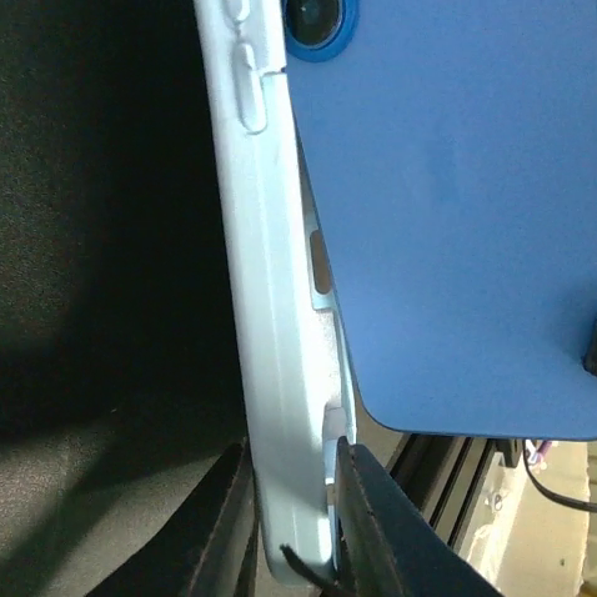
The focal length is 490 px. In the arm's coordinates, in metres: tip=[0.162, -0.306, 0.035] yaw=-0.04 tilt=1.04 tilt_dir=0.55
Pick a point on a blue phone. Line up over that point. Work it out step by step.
Blue phone: at (468, 210)
Spot straight below the gripper: (195, 447)
Gap right in the picture ≈ 0.033 m
Gap up in the picture ≈ 0.054 m
Picture right, in the arm's axes = (cos(yaw), sin(yaw)) = (cos(-0.04), sin(-0.04)) = (0.999, -0.040)
Picture up, in the arm's axes = (-sin(yaw), cos(yaw)) = (0.040, 0.999)
Move = gap right × picture right + gap up × picture up = 0.033 × (0.999, -0.040) + 0.054 × (0.040, 0.999) = (0.035, 0.053) m
Target = tip + move = (0.162, -0.306) + (0.035, 0.053) = (0.197, -0.253) m
Distance to move = √(0.035² + 0.053²) = 0.064 m
Lined up already (within 0.02 m)? 0.064 ≥ 0.02, so no
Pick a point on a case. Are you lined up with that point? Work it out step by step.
Case: at (267, 311)
Spot straight below the gripper: (195, 447)
Gap right in the picture ≈ -0.016 m (as if seen from straight overhead; perspective puts the point's pixel right of the landing spot)
Gap up in the picture ≈ 0.030 m
Picture right, in the arm's axes = (cos(yaw), sin(yaw)) = (cos(-0.04), sin(-0.04)) = (0.999, -0.040)
Picture up, in the arm's axes = (-sin(yaw), cos(yaw)) = (0.040, 0.999)
Move = gap right × picture right + gap up × picture up = -0.016 × (0.999, -0.040) + 0.030 × (0.040, 0.999) = (-0.015, 0.031) m
Target = tip + move = (0.162, -0.306) + (-0.015, 0.031) = (0.147, -0.275) m
Distance to move = √((-0.015)² + 0.031²) = 0.034 m
Lined up (within 0.02 m)? 0.034 ≥ 0.02, so no
